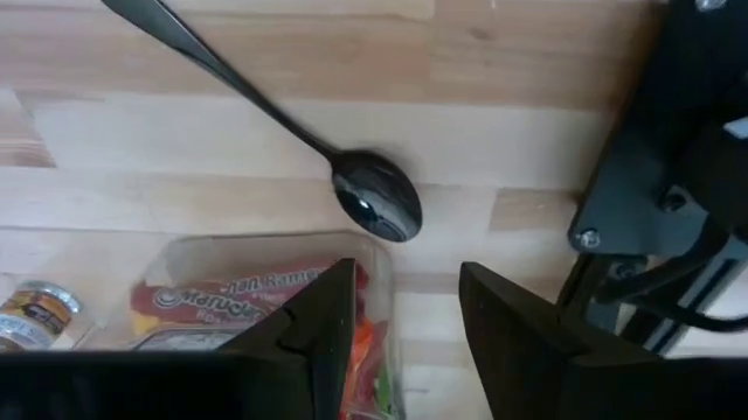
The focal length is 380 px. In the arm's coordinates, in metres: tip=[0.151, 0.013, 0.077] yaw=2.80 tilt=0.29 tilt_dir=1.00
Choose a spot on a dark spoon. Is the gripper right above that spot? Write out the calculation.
Dark spoon: pixel (376, 198)
Where the gripper would land: (410, 136)
Error right in the image ≈ -0.015 m
Error up in the image ≈ -0.024 m
Image right, in the arm's axes = (cos(yaw), sin(yaw)) = (cos(2.80), sin(2.80)) = (-0.942, 0.335)
Image up, in the arm's axes = (-sin(yaw), cos(yaw)) = (-0.335, -0.942)
Move = error right * image right + error up * image up = -0.015 * (-0.942, 0.335) + (-0.024) * (-0.335, -0.942) = (0.022, 0.018) m
New position = tip + move = (0.151, 0.013) + (0.022, 0.018) = (0.173, 0.031) m
Distance to move = sqrt(0.022^2 + 0.018^2) = 0.028 m
Lined up (within 0.02 m)? 0.028 >= 0.02, so no
